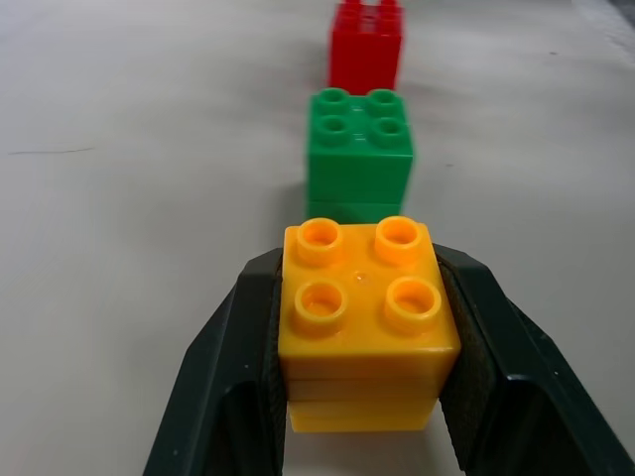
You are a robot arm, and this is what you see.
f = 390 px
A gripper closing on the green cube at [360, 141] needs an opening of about 2.9 centimeters.
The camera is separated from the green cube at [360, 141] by 11.2 centimeters.
